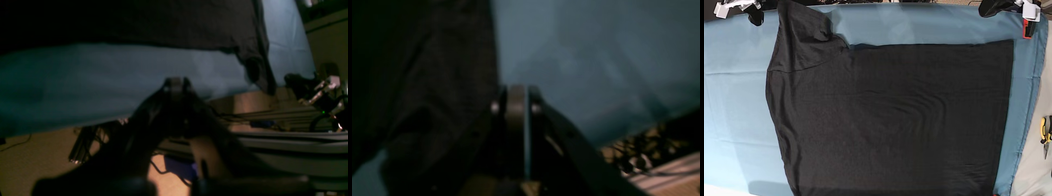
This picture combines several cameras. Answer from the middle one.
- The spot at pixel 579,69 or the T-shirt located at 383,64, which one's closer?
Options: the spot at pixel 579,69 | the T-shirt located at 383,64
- the spot at pixel 579,69
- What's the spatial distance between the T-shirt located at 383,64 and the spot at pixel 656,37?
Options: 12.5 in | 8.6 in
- 12.5 in
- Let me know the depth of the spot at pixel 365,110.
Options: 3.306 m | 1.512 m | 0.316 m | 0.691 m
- 0.316 m
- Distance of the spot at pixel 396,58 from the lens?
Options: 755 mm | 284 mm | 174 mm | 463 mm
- 284 mm
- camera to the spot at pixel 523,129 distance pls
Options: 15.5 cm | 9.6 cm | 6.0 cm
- 9.6 cm
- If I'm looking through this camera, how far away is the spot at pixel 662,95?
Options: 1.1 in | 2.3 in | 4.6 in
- 4.6 in
